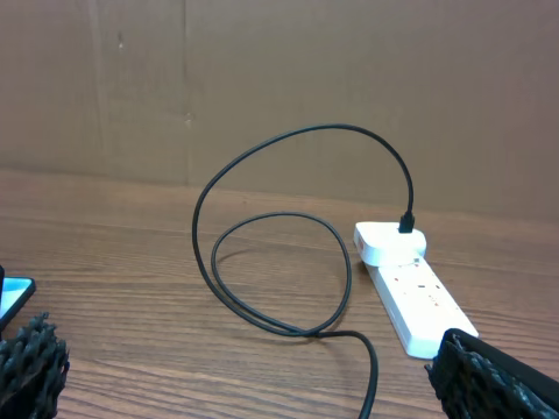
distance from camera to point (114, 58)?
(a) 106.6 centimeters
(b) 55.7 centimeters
(b)
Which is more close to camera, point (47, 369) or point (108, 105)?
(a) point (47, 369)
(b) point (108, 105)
(a)
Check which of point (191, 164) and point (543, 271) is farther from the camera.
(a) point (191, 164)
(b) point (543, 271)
(a)
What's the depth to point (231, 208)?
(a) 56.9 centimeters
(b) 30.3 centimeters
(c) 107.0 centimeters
(a)
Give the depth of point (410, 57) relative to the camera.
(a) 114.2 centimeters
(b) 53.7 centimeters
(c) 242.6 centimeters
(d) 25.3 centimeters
(b)
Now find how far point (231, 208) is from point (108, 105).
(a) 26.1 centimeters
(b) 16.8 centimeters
(a)
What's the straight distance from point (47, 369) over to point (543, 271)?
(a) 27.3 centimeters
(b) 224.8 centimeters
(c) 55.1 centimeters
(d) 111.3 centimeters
(c)
